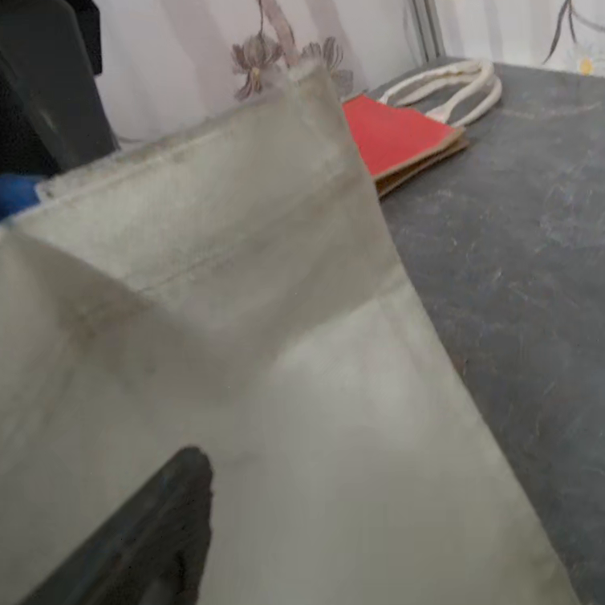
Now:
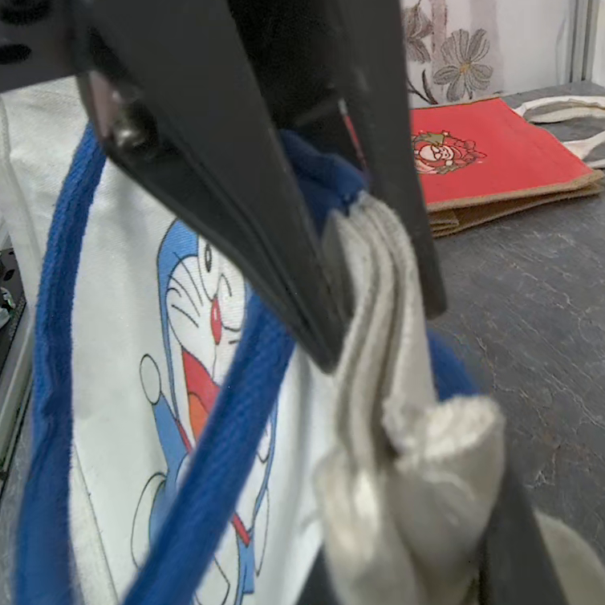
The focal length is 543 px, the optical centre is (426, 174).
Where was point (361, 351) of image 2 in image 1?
moved
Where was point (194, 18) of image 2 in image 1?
moved
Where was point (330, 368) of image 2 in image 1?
moved
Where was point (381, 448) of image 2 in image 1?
moved
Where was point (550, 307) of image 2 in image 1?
[441, 253]
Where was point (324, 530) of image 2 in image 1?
moved
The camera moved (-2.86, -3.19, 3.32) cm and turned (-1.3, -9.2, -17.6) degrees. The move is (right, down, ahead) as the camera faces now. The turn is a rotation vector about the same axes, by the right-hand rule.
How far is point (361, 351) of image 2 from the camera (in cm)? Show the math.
Same point in image 1: it moved, so can't triangulate
Depth ≈ 8.8 cm
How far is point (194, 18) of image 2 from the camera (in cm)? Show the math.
Same point in image 1: it moved, so can't triangulate
Depth ≈ 9.7 cm
